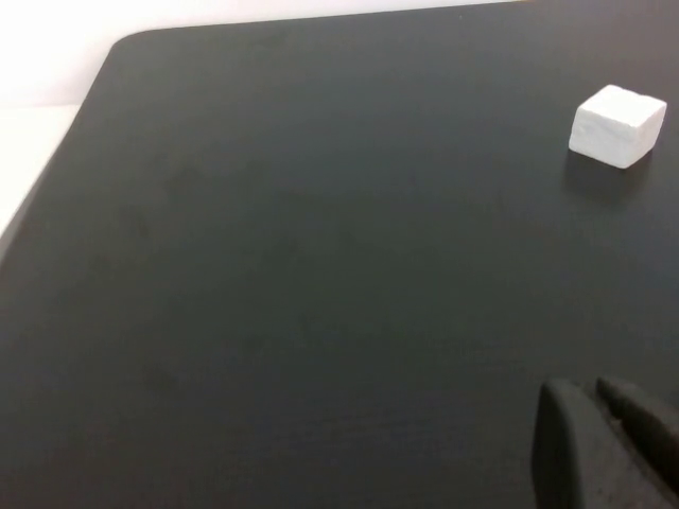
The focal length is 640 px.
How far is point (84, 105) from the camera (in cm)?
46.2
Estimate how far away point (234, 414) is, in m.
0.24
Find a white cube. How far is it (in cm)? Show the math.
Pixel: (619, 122)
Edge pixels: (576, 112), (656, 139)
Apparent size = sqrt((656 - 576)^2 + (139 - 112)^2) = 84 px
Real size ≈ 4.5 cm
Depth = focal length * real size / apparent size = 640 * 4.5 / 84 = 34.3 cm
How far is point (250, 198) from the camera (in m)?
0.35
